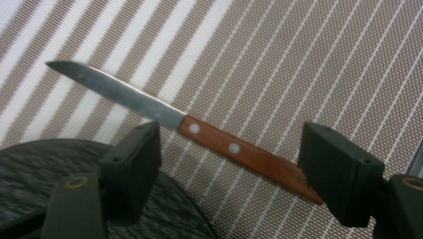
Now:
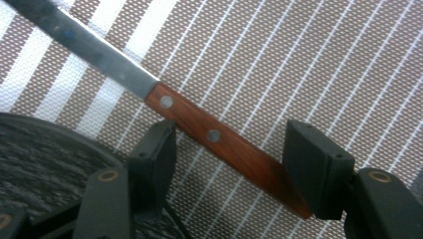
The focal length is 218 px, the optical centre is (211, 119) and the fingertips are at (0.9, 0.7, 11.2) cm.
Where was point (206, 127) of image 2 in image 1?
[227, 142]
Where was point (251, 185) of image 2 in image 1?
[268, 184]
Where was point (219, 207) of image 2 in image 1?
[240, 209]
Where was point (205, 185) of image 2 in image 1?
[227, 190]
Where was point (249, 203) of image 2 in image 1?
[267, 201]
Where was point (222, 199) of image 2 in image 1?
[242, 201]
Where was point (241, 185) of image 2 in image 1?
[260, 185]
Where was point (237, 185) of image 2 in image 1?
[255, 188]
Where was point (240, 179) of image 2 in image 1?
[259, 180]
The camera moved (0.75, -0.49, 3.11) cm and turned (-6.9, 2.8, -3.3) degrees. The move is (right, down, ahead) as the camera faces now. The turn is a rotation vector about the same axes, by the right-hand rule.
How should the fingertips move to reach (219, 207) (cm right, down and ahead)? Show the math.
In image 1: (240, 209)
Lens distortion: small
Without the rotation = (240, 209) rotated by (6.9, -2.8, 3.3) degrees = (224, 180)
Shift in y = 180 - 207 = -27 px
Pixels from centre = 180 - 119 = 61 px
Depth = (focal length × move down - pixels from centre × move ahead) / shift = (218 × (-0.49) - 61 × 3.11) / (-27) = (-106.82 - 189.71) / (-27) = -296.53 / (-27) = 11.0 cm
Right of the camera = (x - centre x) × depth / focal length = (219 - 211) × 11.0 / 218 = 0.4 cm
Down from the camera = (y - centre y) × depth / focal length = (207 - 119) × 11.0 / 218 = 4.4 cm
From the fingertips = (right, down, depth) - fingertips = (0.4, 4.4, 11.0) - (0.9, 0.7, 11.2) = (-0.5, 3.7, -0.2) cm
If I closed now, would that point be between the fingertips? no
